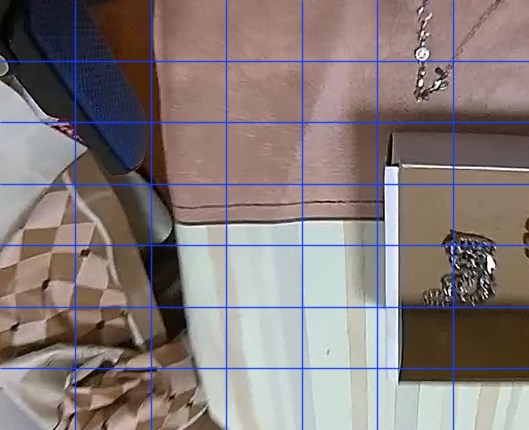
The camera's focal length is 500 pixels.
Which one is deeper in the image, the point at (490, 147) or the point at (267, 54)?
point at (267, 54)
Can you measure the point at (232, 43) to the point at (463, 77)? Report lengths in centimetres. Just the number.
12.6
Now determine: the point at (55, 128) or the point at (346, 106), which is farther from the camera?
point at (55, 128)
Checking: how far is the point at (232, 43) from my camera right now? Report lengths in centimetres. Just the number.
26.9
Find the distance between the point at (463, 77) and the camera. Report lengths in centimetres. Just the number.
24.5
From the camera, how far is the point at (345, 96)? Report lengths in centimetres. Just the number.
26.5
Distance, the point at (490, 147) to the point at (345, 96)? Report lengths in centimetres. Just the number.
8.4
